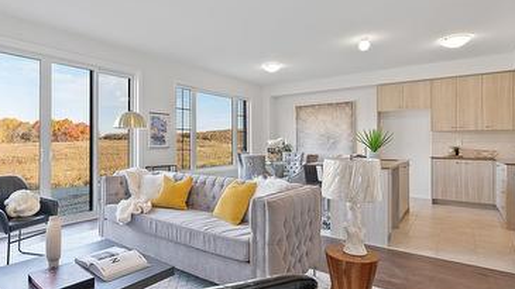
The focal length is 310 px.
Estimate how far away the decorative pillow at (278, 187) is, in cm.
269.9
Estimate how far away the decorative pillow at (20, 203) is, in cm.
305.6
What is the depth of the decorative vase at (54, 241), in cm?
200.6
